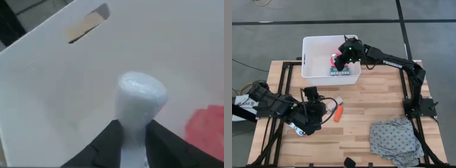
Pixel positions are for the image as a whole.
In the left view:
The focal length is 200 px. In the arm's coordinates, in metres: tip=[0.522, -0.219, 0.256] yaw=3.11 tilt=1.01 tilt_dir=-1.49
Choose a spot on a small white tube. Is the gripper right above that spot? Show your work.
Small white tube: at (137, 101)
Spot straight below the gripper: (133, 127)
Gap right in the image ≈ 0.005 m
Gap up in the image ≈ 0.009 m
Image right, in the arm's axes = (cos(yaw), sin(yaw)) = (cos(3.11), sin(3.11)) = (-1.000, 0.032)
Image up, in the arm's axes = (-sin(yaw), cos(yaw)) = (-0.032, -1.000)
Move = gap right × image right + gap up × image up = 0.005 × (-1.000, 0.032) + 0.009 × (-0.032, -1.000) = (-0.005, -0.009) m
Goal = tip + move = (0.522, -0.219) + (-0.005, -0.009) = (0.517, -0.228) m
Length of the move = √((-0.005)² + (-0.009)²) = 0.010 m
Lined up (within 0.02 m)? 0.010 < 0.02, so yes
